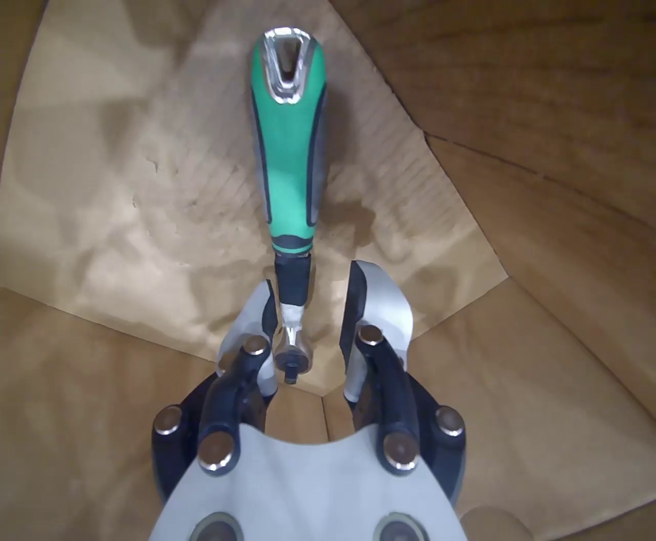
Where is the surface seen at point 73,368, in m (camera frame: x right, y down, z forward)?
(-0.151, 0.062, 0.140)

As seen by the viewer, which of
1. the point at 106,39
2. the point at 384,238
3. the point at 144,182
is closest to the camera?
the point at 106,39

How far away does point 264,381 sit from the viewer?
8.5 cm

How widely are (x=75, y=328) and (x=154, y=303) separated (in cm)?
5.5

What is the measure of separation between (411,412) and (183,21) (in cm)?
15.3

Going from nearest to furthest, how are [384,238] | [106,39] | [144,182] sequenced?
[106,39], [144,182], [384,238]

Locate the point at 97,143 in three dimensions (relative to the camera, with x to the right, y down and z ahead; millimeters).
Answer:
(-101, -54, 103)

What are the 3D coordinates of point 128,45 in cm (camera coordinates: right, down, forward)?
(-7.5, -8.4, 8.6)

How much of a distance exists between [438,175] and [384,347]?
10.7 centimetres

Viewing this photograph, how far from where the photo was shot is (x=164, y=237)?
0.135 metres

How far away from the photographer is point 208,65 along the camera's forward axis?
9.4cm

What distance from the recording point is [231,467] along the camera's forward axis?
0.177ft

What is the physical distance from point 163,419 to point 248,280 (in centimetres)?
10.0

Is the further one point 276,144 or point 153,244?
point 153,244

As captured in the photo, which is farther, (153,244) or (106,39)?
(153,244)

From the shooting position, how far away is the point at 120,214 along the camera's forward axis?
0.405ft

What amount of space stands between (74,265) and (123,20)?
126mm

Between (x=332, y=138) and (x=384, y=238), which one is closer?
(x=332, y=138)

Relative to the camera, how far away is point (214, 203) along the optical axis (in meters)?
0.129

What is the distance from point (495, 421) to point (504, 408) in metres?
0.011

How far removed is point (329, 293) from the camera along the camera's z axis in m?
0.183

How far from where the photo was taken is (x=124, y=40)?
0.084 m

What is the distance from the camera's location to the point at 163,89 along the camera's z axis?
9.6cm
